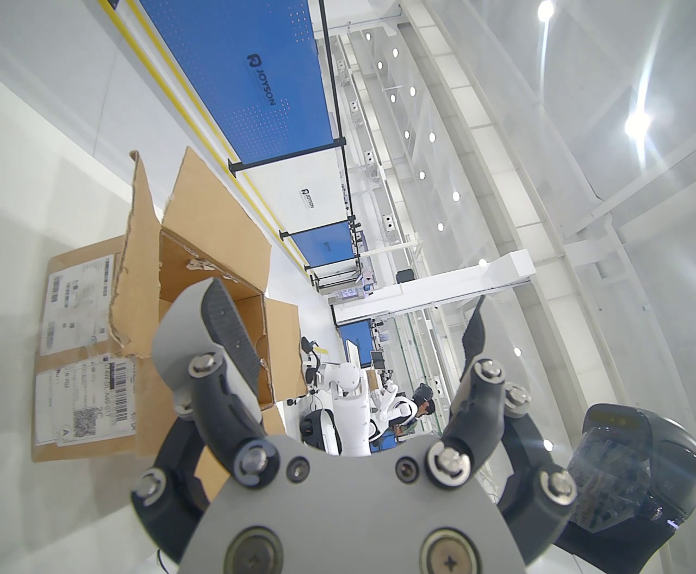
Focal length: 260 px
The depth of the surface at (520, 195) is 4.83 meters.
The scene depth at the surface at (632, 360) is 3.84 meters.
The image puts the surface at (518, 113) at a depth of 4.65 meters.
Relative to the camera, the surface at (625, 153) sits at a depth of 3.30 meters.
Measured from the camera, the surface at (555, 430) is 4.74 meters away.
